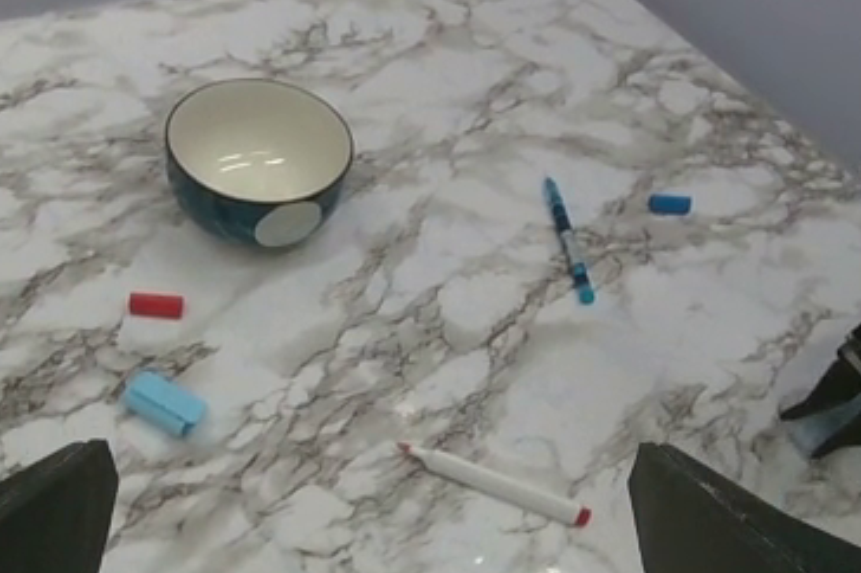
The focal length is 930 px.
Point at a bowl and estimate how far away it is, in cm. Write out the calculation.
Location: (218, 202)
Edges: (165, 132), (342, 191)
Span in pixels = √((342 - 165)² + (191 - 132)²) = 187 px
Actual span ≈ 11.2 cm
Depth = focal length × actual span / span in pixels = 930 × 11.2 / 187 = 55.7 cm
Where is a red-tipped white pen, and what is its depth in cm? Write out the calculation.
Location: (497, 484)
Edges: (401, 449), (589, 520)
Span in pixels = √((589 - 401)² + (520 - 449)²) = 201 px
Actual span ≈ 11.1 cm
Depth = focal length × actual span / span in pixels = 930 × 11.1 / 201 = 51.4 cm
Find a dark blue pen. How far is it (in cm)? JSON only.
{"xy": [568, 240], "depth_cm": 64.8}
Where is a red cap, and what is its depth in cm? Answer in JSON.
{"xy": [157, 306], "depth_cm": 53.8}
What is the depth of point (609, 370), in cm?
58.6
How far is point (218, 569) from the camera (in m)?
0.455
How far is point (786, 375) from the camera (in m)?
0.615
